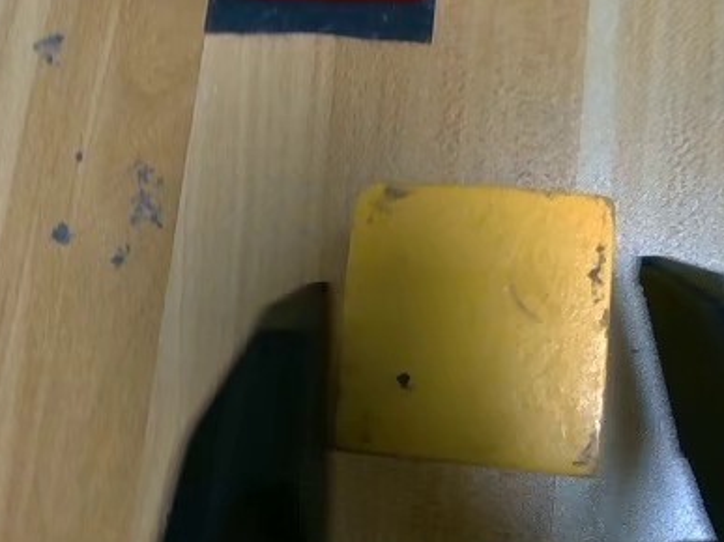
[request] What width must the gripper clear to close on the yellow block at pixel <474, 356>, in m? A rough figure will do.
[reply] Close to 0.04 meters.
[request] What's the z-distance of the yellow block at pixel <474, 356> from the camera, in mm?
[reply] Looks like 108 millimeters.
